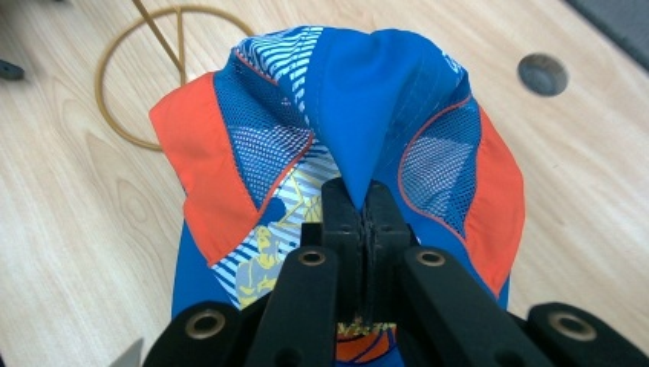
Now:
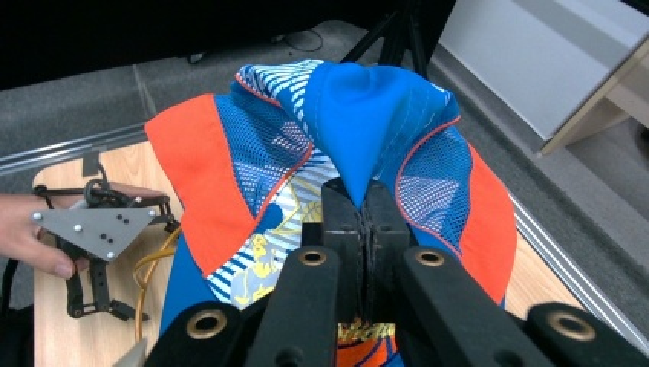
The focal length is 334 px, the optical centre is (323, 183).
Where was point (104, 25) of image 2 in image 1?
out of view
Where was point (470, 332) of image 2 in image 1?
on the gripper
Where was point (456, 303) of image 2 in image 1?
on the gripper
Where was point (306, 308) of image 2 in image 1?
on the gripper
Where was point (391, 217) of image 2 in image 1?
on the gripper
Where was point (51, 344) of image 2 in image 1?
out of view
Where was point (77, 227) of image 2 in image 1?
out of view
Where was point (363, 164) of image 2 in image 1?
moved
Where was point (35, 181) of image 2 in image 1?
out of view
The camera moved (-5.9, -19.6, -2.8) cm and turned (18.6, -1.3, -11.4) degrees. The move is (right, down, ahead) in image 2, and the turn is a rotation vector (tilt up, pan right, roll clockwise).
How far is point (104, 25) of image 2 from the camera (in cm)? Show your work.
Match in image 1: out of view, so can't triangulate
Depth ≈ 125.0 cm
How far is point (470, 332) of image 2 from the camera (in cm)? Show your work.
Match in image 1: it moves with the camera, so can't triangulate
Depth ≈ 5.1 cm
